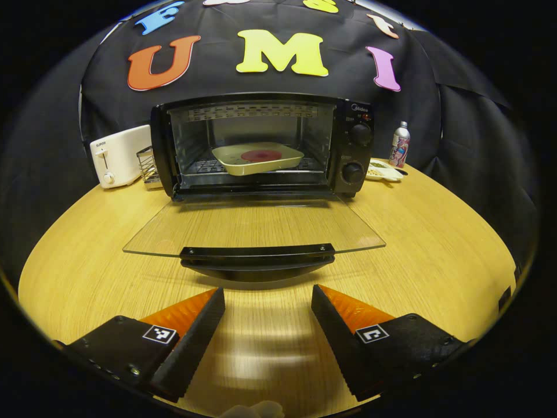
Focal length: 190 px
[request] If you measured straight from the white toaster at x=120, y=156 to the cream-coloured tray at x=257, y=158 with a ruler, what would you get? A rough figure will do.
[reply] approximately 33 centimetres
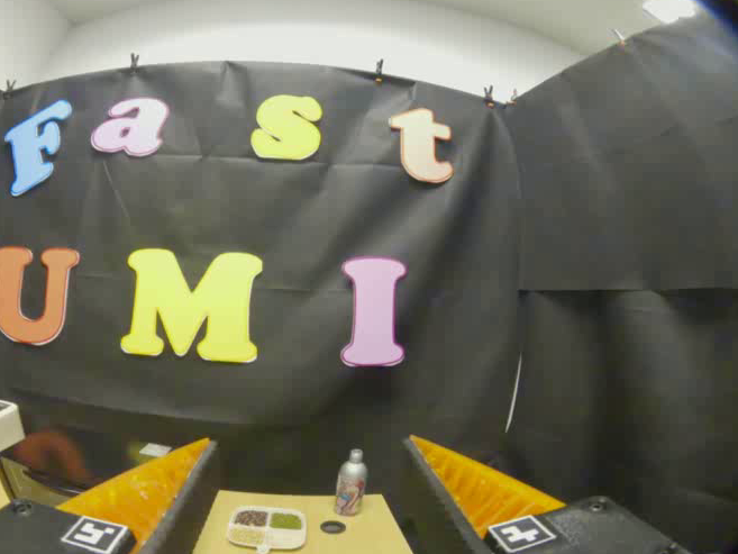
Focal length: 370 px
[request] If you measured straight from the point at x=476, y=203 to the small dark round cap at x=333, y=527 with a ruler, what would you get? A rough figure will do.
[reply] approximately 101 centimetres
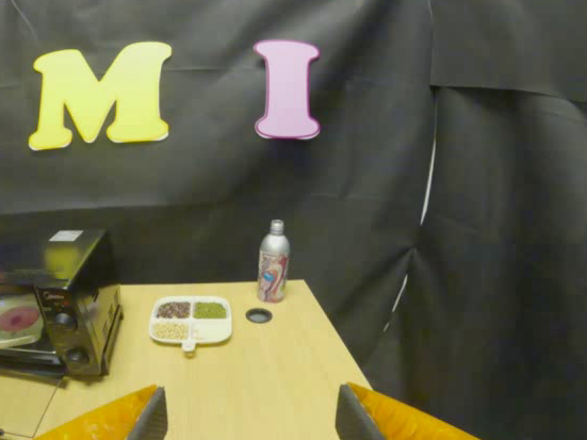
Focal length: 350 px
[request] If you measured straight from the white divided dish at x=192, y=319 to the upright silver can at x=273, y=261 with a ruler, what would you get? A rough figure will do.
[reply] approximately 20 centimetres
